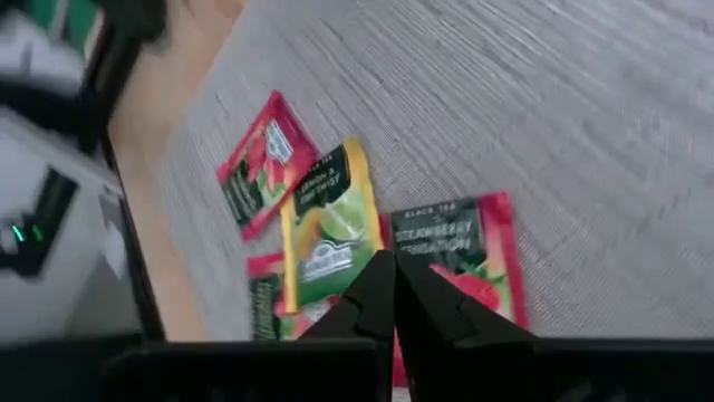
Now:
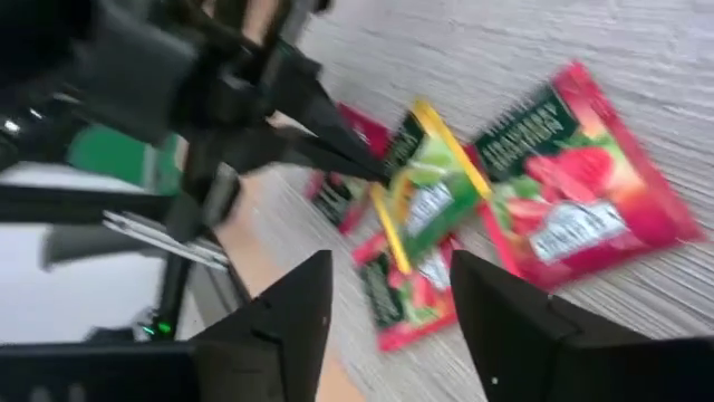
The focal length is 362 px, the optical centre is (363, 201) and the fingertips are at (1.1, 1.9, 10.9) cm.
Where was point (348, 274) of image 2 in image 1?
[240, 277]
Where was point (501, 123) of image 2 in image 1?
[420, 209]
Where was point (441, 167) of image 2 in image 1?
[352, 227]
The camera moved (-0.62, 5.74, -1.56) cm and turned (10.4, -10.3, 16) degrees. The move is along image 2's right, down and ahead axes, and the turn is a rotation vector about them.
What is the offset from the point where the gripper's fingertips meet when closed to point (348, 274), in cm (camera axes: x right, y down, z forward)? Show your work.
Same point in image 1: (240, 277)
Lens distortion: small
Corrected for the turn = (240, 277) rotated by (-10.4, 10.3, -16) degrees = (338, 367)
Parallax in y = 367 - 274 = 93 px
Pixels from centre = 367 - 201 = 166 px
Depth = (focal length * move down - pixels from centre * move ahead) / parallax = (362 * 5.74 - 166 * (-1.56)) / 93 = (2077.88 - (-258.96)) / 93 = 2336.84 / 93 = 25.1 cm
Right of the camera = (x - centre x) * depth / focal length = (348 - 363) * 25.1 / 362 = -1.0 cm
Down from the camera = (y - centre y) * depth / focal length = (274 - 201) * 25.1 / 362 = 5.1 cm
From the fingertips = (right, down, depth) - fingertips = (-1.0, 5.1, 25.1) - (1.1, 1.9, 10.9) = (-2.1, 3.2, 14.2) cm
If I closed now, would that point be between the fingertips? no
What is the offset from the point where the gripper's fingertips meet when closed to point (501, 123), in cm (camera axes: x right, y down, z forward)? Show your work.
Same point in image 1: (420, 209)
Lens distortion: small
Corrected for the turn = (420, 209) rotated by (-10.4, 10.3, -16) degrees = (500, 250)
Parallax in y = 250 - 123 = 127 px
Pixels from centre = 250 - 201 = 49 px
Depth = (focal length * move down - pixels from centre * move ahead) / parallax = (362 * 5.74 - 49 * (-1.56)) / 127 = (2077.88 - (-76.44)) / 127 = 2154.32 / 127 = 17.0 cm
Right of the camera = (x - centre x) * depth / focal length = (501 - 363) * 17.0 / 362 = 6.5 cm
Down from the camera = (y - centre y) * depth / focal length = (123 - 201) * 17.0 / 362 = -3.7 cm
From the fingertips = (right, down, depth) - fingertips = (6.5, -3.7, 17.0) - (1.1, 1.9, 10.9) = (5.4, -5.6, 6.1) cm
If I closed now, would that point be between the fingertips? no
